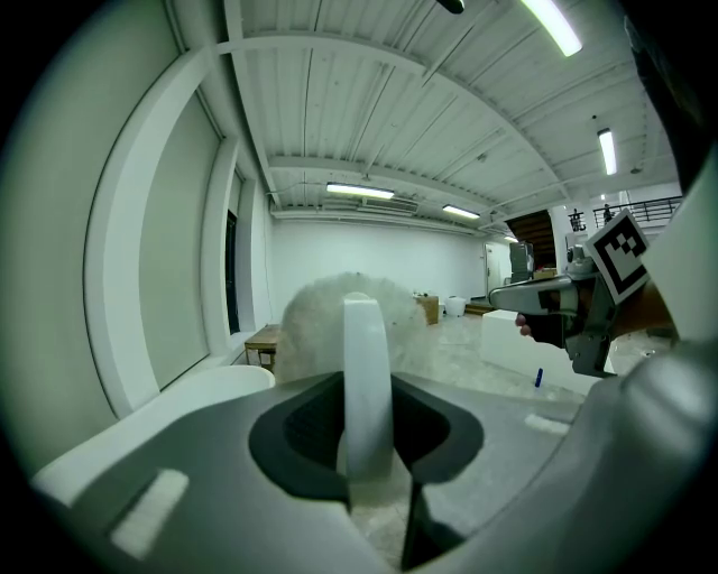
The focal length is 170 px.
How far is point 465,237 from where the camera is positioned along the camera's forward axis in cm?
450.9

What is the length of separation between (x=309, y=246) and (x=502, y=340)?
3468mm

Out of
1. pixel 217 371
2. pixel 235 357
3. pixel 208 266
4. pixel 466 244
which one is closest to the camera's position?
pixel 217 371

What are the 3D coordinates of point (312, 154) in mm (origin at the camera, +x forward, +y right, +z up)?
(1896, -632, 1829)

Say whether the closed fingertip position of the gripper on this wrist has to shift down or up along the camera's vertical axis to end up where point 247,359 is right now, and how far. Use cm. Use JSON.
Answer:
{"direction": "down", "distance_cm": 51.3}

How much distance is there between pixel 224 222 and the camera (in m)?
1.196

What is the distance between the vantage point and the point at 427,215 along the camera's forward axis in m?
3.844

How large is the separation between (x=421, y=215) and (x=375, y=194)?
1871mm

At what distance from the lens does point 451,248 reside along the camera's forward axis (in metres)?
4.335

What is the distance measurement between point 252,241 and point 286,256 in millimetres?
1216

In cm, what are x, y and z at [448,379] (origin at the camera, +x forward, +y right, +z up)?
(143.3, 87.0, -88.9)

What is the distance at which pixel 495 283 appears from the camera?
4.935 meters

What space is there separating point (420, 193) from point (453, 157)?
105.7cm

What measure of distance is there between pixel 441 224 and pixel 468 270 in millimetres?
1805

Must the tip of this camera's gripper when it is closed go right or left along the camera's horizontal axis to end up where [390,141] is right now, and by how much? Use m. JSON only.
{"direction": "right", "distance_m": 0.394}

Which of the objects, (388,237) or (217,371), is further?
(388,237)

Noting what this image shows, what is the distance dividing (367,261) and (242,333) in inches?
107.23

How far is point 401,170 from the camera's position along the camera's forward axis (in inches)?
90.40

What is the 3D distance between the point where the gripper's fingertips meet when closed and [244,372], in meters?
1.080

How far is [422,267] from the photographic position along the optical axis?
13.377ft

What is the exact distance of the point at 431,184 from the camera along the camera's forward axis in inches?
96.17

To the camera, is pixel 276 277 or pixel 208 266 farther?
pixel 276 277

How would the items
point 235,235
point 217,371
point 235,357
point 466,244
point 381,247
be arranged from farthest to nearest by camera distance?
point 466,244, point 381,247, point 235,235, point 235,357, point 217,371

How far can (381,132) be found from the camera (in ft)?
5.143

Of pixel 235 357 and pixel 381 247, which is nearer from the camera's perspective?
pixel 235 357

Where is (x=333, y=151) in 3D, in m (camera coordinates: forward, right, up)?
(1.895, -0.340, 1.840)

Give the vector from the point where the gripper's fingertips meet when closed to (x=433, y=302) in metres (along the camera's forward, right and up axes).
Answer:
(3.302, 1.566, -0.228)
